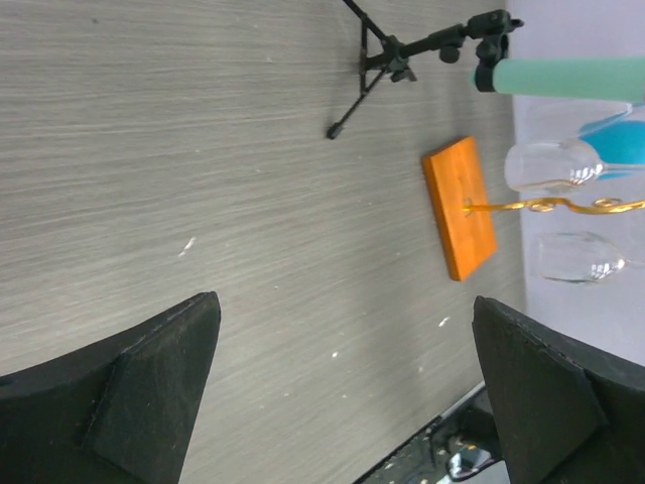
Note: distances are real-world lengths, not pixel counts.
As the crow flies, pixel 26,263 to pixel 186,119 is 18.6 cm.
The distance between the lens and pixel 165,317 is 11.5 cm.
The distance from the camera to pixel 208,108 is 44.6 cm.
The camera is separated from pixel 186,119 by 43.3 cm.
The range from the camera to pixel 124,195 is 40.2 cm.
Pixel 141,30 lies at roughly 40.4 cm from the camera.
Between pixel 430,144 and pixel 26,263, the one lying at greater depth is pixel 430,144.
